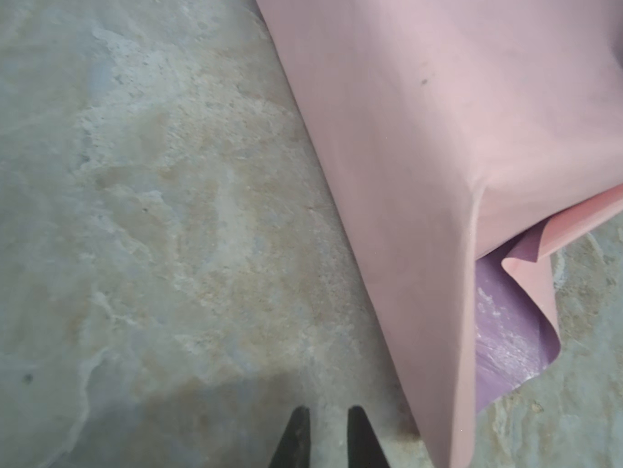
(1) Could you estimate how far the spot at pixel <509, 198> is from the camera?
Solution: around 0.080 m
(2) What's nearer the camera in this picture, the spot at pixel <560, 277> or the spot at pixel <481, 118>?
Solution: the spot at pixel <481, 118>
(3) How far away from the viewer does the spot at pixel <190, 466> sit?
Solution: around 0.097 m
(4) What's the distance to the spot at pixel <598, 319> from the camera position?
Solution: around 0.161 m
